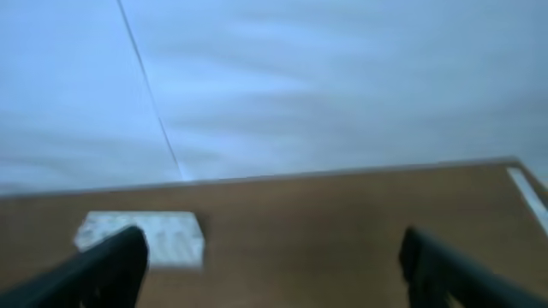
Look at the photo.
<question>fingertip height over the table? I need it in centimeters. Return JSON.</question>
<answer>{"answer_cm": 38.3}</answer>
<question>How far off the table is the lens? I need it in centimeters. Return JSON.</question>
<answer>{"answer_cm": 47.3}</answer>
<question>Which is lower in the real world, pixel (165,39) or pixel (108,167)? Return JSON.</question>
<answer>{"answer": "pixel (108,167)"}</answer>
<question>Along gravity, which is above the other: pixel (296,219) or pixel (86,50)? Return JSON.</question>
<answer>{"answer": "pixel (86,50)"}</answer>
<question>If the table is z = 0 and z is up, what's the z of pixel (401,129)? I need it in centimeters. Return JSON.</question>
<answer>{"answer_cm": 11.5}</answer>
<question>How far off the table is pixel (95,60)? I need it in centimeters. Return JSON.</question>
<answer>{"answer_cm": 27.7}</answer>
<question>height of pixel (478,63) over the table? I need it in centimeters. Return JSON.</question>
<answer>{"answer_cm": 25.2}</answer>
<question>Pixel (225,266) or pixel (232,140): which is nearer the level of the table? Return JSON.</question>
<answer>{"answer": "pixel (225,266)"}</answer>
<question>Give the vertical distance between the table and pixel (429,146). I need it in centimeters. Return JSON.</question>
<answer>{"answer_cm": 6.2}</answer>
